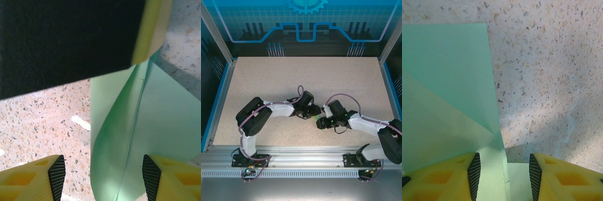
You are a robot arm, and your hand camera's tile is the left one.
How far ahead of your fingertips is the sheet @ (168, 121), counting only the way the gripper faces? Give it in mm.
15
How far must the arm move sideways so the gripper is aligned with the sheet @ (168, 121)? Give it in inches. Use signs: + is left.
-1.5
